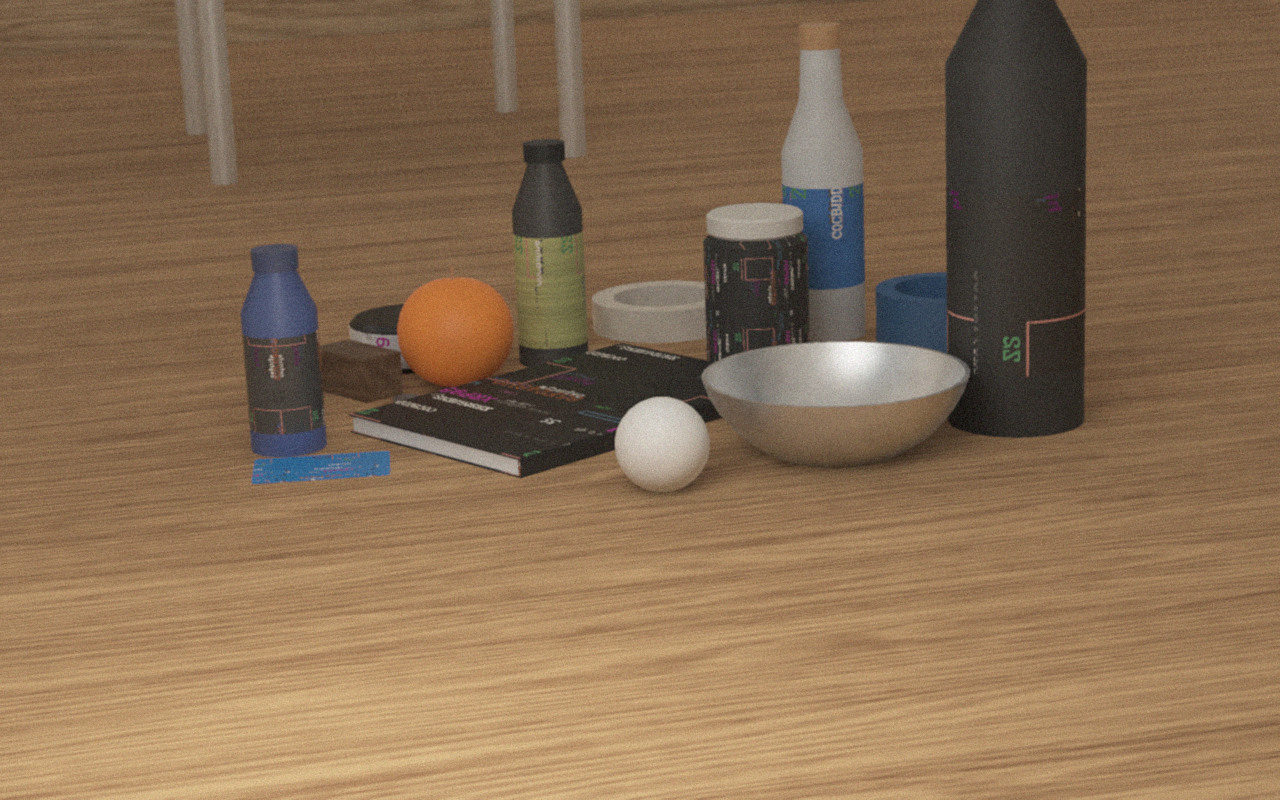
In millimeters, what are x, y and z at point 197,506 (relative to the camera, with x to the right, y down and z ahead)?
(-267, 64, 1500)

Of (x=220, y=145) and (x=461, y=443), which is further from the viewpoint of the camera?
(x=220, y=145)

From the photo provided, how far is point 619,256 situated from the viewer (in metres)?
2.183

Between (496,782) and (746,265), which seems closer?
(496,782)

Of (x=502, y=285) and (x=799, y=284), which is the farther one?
(x=502, y=285)

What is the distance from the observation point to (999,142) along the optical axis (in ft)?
5.022

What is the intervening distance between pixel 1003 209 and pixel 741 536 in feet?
0.956

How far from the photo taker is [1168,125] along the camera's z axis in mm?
2772

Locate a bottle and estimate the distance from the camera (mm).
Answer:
(827, 188), 1814 mm

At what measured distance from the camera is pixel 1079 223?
155.9 cm

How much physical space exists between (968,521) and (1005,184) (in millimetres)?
240

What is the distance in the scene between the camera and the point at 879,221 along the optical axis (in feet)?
7.522

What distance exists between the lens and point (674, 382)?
1696 millimetres

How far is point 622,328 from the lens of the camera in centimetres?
187.0

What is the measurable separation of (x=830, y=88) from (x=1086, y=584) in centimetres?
61.0

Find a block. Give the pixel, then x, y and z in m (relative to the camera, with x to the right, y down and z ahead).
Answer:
(361, 371), at (-0.192, -0.020, 1.718)

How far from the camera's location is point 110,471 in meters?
1.582

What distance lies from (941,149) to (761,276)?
38.94 inches

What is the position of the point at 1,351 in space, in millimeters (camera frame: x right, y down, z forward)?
(-492, -37, 1919)
